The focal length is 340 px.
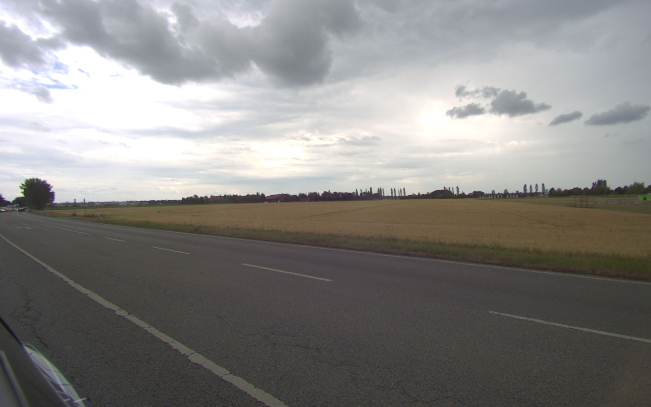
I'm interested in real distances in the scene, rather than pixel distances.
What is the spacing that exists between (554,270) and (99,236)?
804 inches

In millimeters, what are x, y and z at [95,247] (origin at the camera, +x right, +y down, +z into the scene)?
(-8761, 1691, 13168)

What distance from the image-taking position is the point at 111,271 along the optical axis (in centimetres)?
804

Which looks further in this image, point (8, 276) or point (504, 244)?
point (504, 244)

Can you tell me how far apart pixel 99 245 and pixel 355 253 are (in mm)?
10653

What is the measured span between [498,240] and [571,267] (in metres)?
5.45

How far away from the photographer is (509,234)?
15.4 meters

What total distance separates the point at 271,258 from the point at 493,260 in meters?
6.00

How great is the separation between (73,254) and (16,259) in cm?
140

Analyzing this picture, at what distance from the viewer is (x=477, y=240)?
1293 cm

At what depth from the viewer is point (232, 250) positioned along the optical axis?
38.9 ft

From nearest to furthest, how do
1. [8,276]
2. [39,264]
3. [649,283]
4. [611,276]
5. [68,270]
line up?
[649,283] < [611,276] < [8,276] < [68,270] < [39,264]

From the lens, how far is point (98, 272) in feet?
25.7

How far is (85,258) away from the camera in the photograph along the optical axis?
32.9 feet

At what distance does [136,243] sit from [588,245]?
17129mm

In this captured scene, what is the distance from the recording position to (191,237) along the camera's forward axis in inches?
667

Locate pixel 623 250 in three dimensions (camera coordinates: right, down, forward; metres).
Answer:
(9.03, 1.40, 10.09)

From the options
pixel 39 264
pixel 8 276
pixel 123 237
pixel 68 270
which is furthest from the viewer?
pixel 123 237

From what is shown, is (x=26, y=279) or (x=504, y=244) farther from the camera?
(x=504, y=244)

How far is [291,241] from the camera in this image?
13.8m

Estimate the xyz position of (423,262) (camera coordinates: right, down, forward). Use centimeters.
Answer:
(274, 153, 895)

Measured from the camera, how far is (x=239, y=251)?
11289mm

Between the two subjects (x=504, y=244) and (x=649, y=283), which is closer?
(x=649, y=283)
